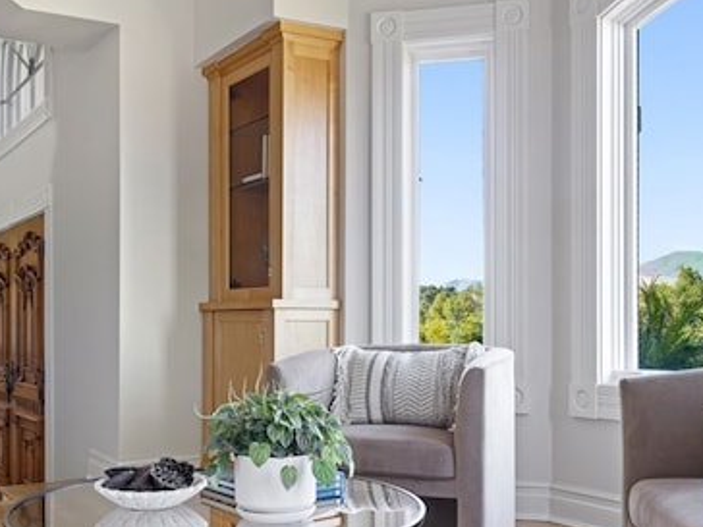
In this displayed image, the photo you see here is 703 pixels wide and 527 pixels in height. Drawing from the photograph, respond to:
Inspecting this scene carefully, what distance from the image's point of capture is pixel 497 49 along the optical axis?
4.12 metres

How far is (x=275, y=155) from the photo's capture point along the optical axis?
4.16 m

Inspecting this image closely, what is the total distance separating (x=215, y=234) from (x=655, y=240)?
207 cm

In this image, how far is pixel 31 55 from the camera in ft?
20.5

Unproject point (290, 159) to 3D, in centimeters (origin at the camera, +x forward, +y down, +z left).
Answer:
(413, -48, 28)

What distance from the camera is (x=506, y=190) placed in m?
4.06

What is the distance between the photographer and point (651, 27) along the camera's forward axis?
3.83m

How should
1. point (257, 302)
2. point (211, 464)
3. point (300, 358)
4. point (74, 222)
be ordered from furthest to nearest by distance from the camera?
point (74, 222)
point (257, 302)
point (300, 358)
point (211, 464)

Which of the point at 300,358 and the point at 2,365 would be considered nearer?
the point at 300,358

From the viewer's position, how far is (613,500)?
3.67 m

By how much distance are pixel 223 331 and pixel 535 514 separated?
1690 mm

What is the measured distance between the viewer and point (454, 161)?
427 cm

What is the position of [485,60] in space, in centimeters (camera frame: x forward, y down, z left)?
(420, -92, -61)

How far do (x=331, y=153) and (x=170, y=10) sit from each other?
1.24 metres

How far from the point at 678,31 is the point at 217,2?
2.16 meters

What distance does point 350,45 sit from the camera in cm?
431

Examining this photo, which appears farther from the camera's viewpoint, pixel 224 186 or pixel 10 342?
pixel 10 342

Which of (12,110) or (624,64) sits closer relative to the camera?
(624,64)

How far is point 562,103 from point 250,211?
154 centimetres

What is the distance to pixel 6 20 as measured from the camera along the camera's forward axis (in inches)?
178

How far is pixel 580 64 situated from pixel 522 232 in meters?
0.74

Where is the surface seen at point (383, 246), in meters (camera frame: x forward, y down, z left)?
(4.23, -0.08, -0.15)

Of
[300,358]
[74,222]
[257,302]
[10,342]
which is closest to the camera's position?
[300,358]
